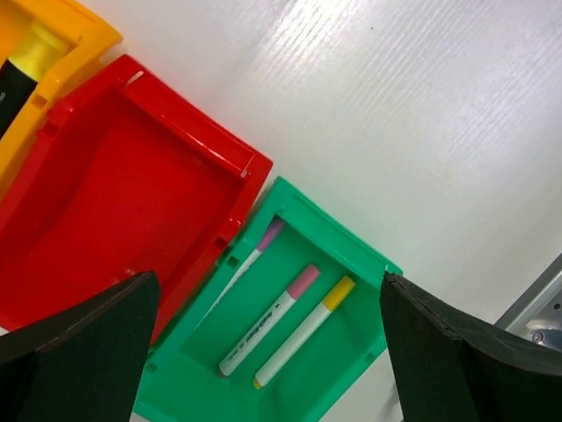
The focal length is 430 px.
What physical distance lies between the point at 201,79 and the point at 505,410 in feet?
0.957

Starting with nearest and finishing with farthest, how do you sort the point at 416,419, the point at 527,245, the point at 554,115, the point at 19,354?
the point at 19,354, the point at 416,419, the point at 554,115, the point at 527,245

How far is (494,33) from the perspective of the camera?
1.038 ft

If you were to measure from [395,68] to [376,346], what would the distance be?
0.199 m

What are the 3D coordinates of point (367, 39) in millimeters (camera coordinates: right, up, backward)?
(63, 123, -312)

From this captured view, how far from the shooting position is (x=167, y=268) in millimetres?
337

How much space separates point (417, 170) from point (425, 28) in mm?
102

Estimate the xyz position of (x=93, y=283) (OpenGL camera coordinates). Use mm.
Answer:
(-147, -57, -334)

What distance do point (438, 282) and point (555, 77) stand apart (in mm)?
181

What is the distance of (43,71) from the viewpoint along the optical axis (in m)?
0.292

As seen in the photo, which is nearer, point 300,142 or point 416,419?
point 416,419

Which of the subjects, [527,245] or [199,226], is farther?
[527,245]

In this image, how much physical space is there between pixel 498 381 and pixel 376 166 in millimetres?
275

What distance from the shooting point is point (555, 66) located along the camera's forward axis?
324 mm

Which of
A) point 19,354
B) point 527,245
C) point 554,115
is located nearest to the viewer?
point 19,354

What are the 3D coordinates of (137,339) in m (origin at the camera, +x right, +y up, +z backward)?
(-0.044, -0.039, -0.129)

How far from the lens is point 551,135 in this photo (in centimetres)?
33.4

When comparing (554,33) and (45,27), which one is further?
(554,33)

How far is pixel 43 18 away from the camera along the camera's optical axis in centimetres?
25.8

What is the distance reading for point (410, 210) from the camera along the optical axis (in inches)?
13.42

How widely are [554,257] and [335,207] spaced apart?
7.69 inches

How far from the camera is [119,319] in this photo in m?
0.116

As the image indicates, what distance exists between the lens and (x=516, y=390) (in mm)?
61
